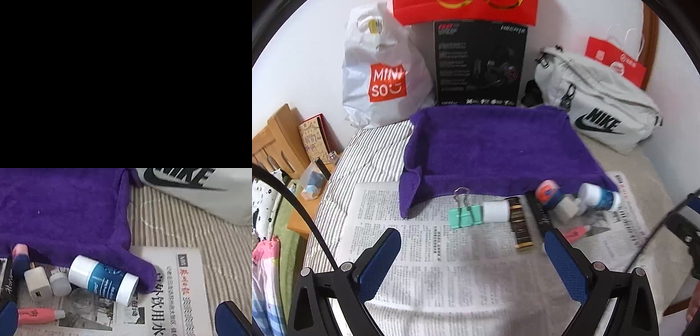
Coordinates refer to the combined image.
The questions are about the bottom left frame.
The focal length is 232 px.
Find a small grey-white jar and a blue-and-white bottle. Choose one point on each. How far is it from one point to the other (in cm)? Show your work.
Small grey-white jar: pixel (59, 283), depth ~ 25.6 cm
Blue-and-white bottle: pixel (107, 279), depth ~ 24.7 cm
Offset in the image plane ~ 5.5 cm
Depth offset = 25.6 - 24.7 = 0.9 cm
Distance = sqrt(offset in the image plane**2 + depth offset**2) = sqrt(5.5**2 + 0.9**2) = 5.6 cm
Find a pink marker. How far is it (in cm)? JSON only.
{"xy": [38, 314], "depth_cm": 23.3}
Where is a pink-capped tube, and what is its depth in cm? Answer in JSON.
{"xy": [20, 256], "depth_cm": 25.2}
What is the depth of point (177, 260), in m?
0.299
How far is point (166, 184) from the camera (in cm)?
38.2
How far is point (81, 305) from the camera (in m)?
0.258
